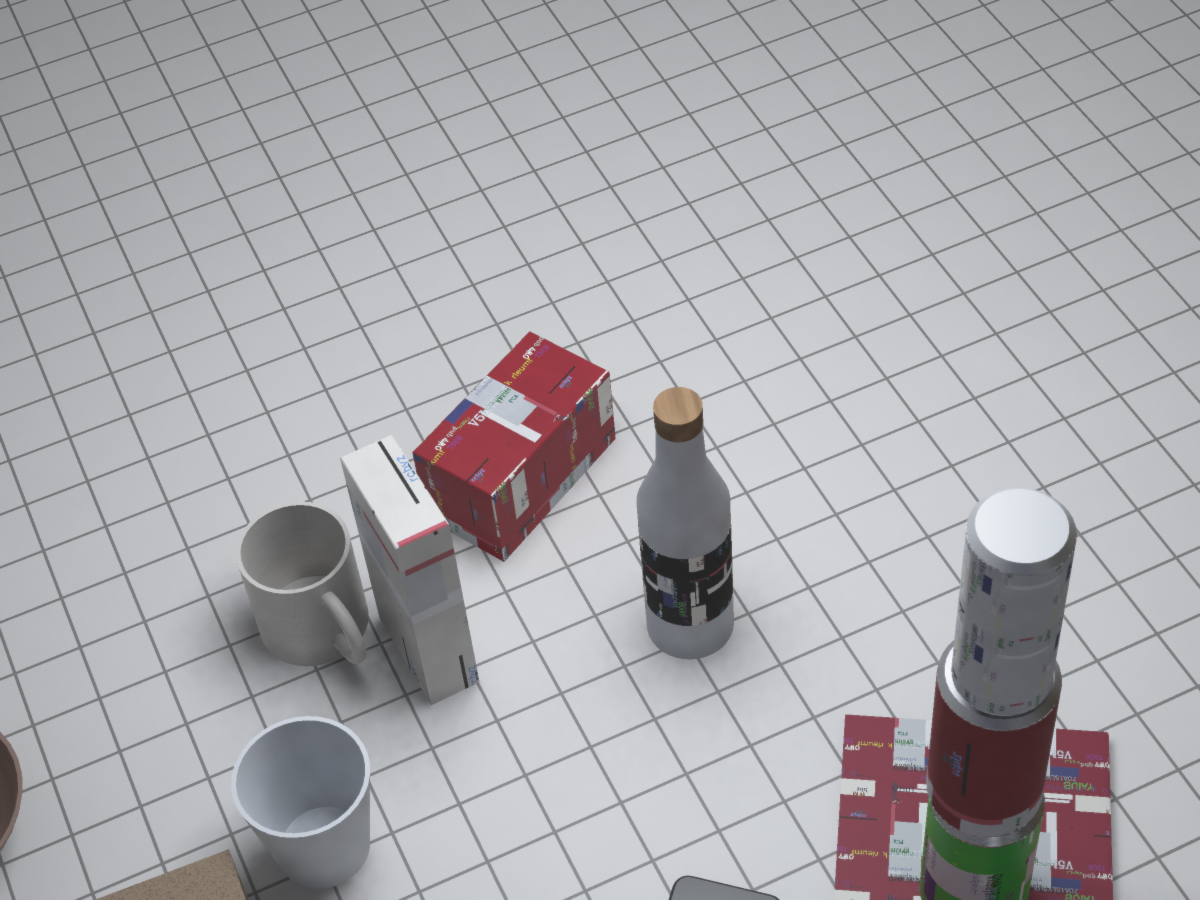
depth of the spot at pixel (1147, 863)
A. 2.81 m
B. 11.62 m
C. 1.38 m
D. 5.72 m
C. 1.38 m
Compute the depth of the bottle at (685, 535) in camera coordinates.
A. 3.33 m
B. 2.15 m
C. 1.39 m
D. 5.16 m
C. 1.39 m
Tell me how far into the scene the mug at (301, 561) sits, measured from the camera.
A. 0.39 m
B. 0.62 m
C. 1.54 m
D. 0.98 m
C. 1.54 m
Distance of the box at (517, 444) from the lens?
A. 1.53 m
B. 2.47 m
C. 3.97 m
A. 1.53 m
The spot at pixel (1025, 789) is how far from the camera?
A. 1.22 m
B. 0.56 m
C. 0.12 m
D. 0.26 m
A. 1.22 m
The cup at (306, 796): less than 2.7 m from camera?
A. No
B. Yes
B. Yes
